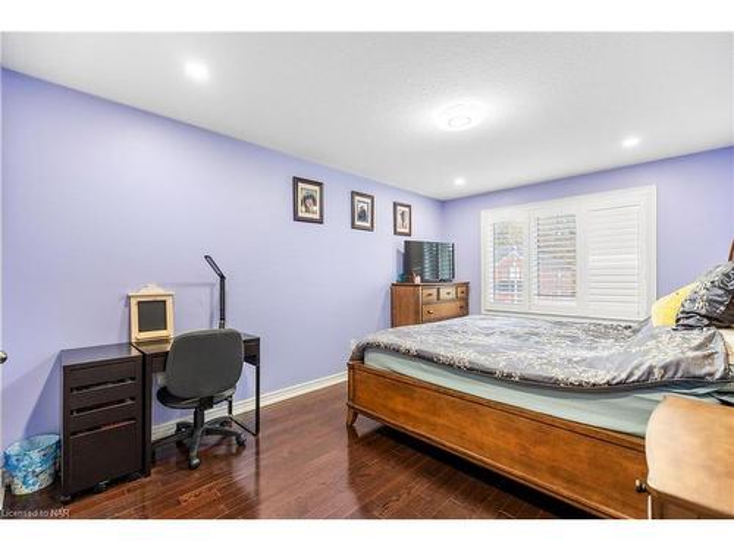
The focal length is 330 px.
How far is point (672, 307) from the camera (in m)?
1.999
